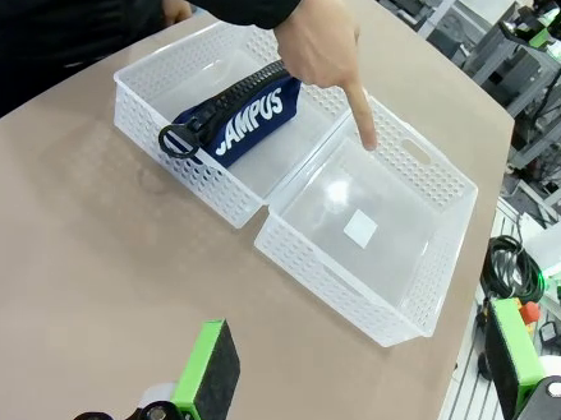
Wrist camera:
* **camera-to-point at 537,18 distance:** 581mm
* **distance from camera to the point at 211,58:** 620mm
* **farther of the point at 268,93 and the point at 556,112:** The point at 556,112
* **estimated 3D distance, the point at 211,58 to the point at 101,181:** 253mm
